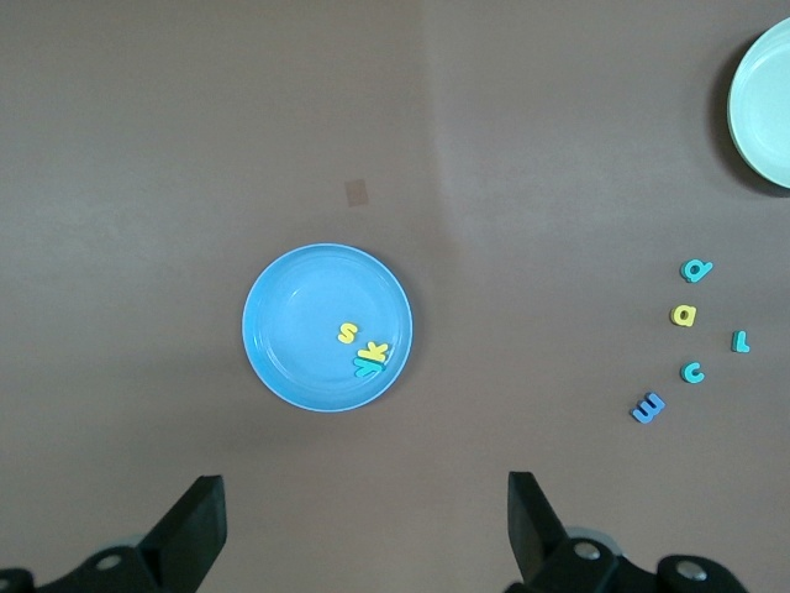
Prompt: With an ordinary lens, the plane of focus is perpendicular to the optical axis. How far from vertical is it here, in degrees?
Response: roughly 86°

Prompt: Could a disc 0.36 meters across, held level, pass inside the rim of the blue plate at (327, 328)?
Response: no

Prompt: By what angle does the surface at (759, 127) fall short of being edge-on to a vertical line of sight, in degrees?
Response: roughly 87°

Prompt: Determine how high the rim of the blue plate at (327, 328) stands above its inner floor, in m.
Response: roughly 0.02 meters

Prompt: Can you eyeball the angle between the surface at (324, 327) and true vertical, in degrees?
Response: roughly 89°

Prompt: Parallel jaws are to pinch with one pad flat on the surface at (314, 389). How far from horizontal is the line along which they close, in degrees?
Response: roughly 67°

